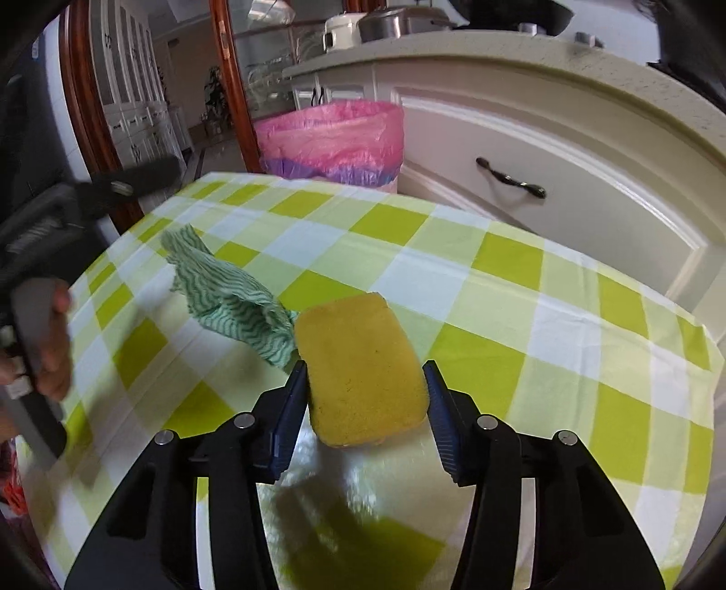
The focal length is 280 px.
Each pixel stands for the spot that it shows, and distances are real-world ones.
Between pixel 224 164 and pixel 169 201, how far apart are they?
2786mm

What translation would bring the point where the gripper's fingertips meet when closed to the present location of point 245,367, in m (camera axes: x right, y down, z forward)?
(-0.076, 0.005, 0.031)

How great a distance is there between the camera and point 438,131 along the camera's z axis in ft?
1.358

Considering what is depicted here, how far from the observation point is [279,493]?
4.28 inches

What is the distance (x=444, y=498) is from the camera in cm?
10.2

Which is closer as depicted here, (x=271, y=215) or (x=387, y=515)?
(x=387, y=515)

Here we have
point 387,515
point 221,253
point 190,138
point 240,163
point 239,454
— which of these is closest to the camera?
point 239,454

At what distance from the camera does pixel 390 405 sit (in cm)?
10.6

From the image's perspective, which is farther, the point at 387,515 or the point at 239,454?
the point at 387,515

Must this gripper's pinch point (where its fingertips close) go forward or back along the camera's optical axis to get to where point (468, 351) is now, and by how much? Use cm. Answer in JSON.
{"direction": "forward", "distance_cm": 2.4}

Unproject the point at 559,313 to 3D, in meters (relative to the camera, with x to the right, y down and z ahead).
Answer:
(0.135, 0.009, 0.162)

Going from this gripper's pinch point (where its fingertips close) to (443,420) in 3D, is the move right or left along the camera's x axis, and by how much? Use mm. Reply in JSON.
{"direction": "right", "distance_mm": 25}

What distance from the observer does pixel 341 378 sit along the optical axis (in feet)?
0.370

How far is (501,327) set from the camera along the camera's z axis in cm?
16.1

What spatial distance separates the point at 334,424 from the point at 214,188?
0.435 m

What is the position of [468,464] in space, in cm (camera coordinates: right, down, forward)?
(2.9, 4.6, 6.5)

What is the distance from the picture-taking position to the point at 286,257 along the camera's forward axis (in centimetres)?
23.0

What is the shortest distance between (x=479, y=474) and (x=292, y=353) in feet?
0.400

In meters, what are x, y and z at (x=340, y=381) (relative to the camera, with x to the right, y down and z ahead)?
(-0.010, 0.033, 0.112)

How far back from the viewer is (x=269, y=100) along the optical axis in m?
1.086

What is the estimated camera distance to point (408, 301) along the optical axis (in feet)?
0.605

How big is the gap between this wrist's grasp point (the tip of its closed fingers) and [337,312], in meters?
0.034

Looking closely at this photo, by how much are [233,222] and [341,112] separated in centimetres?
34.3

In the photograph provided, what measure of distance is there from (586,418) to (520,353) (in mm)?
60

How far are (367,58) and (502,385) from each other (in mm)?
614

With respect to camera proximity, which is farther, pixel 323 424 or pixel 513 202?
pixel 513 202

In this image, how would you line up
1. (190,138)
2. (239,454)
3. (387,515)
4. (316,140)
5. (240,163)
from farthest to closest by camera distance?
1. (190,138)
2. (240,163)
3. (316,140)
4. (387,515)
5. (239,454)
